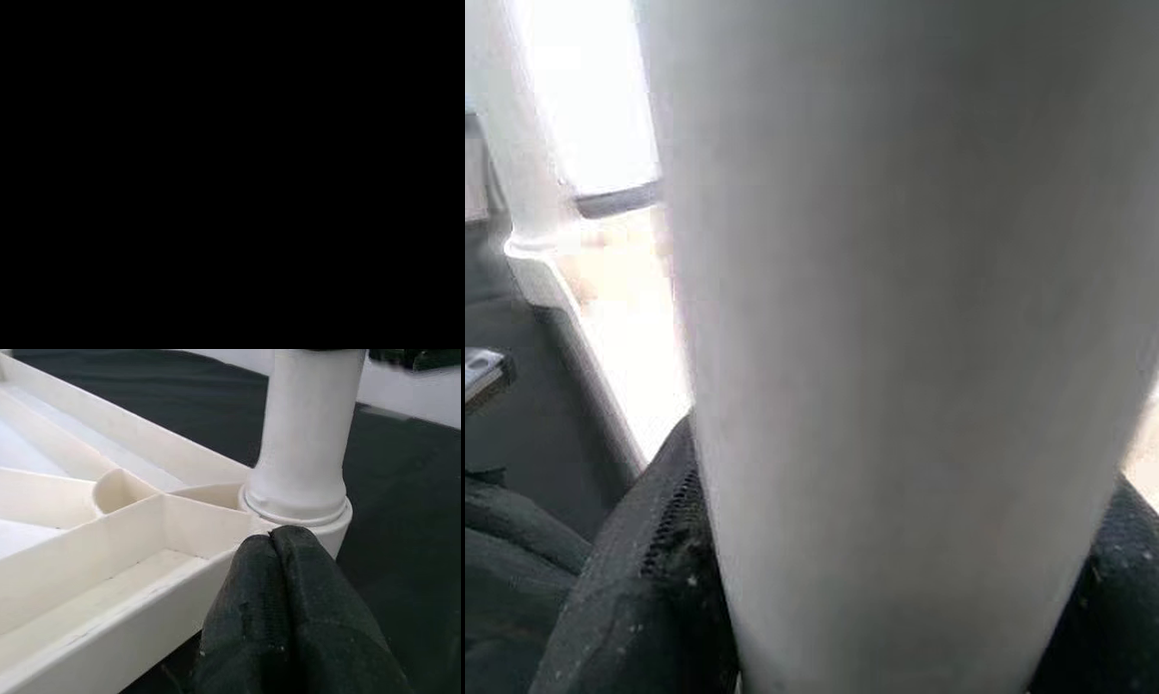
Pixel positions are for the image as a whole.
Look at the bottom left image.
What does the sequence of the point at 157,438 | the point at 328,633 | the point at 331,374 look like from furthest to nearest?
the point at 157,438
the point at 331,374
the point at 328,633

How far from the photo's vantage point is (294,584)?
6.9 centimetres

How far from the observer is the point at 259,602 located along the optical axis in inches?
2.60

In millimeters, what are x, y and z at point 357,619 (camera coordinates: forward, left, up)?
(60, -22, -17)

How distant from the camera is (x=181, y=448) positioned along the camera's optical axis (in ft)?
0.849

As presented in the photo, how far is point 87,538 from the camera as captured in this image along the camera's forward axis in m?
0.168

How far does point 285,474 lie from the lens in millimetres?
162

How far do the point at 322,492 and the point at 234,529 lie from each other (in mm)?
46

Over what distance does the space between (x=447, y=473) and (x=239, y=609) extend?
36.4 centimetres

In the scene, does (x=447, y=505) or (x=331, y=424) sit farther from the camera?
(x=447, y=505)

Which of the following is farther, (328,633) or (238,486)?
(238,486)

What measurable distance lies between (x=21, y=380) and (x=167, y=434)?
0.965ft

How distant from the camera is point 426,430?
0.457 metres

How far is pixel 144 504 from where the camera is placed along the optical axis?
7.24 inches

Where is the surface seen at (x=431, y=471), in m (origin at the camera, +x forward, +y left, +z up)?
(0.350, -0.207, 0.051)

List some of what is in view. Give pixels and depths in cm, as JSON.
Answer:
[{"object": "corner socket", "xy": [299, 505], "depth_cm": 16.5}]

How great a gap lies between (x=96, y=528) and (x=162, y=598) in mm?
60

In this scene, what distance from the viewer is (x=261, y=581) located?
7.1 cm
